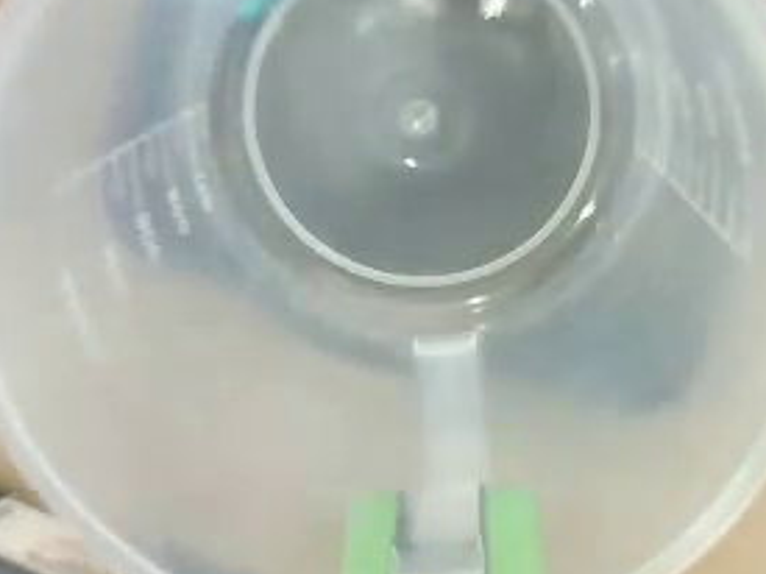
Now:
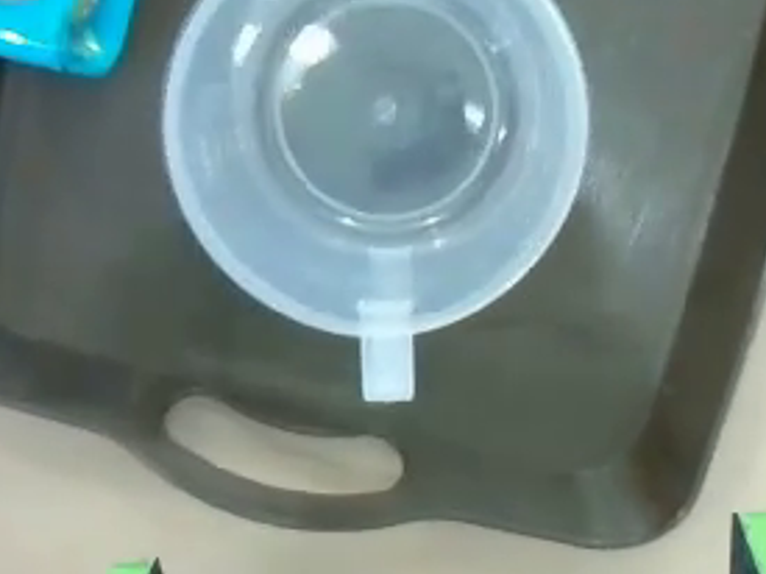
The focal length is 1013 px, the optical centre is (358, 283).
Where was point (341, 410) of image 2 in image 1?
hidden
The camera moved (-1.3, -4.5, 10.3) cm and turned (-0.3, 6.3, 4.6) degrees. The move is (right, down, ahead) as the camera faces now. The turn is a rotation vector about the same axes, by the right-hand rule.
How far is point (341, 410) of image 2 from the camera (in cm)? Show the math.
Match in image 1: hidden, so can't triangulate
Depth: about 35.9 cm
